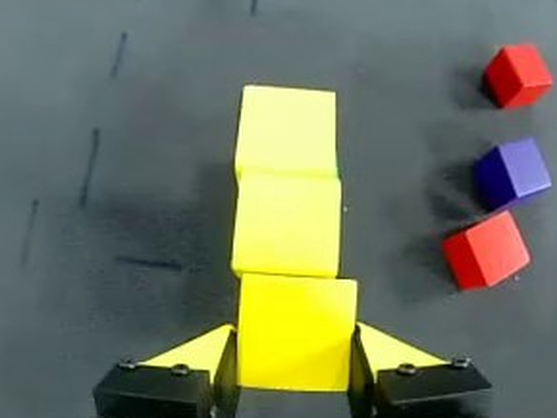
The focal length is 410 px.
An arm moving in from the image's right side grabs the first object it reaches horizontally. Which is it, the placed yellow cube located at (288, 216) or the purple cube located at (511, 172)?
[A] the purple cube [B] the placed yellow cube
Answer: A
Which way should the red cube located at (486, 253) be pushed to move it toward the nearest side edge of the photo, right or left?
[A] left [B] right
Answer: B
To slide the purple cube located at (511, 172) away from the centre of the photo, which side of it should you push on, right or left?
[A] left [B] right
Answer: A
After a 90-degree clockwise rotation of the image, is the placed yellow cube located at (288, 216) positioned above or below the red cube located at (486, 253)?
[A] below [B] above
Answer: B
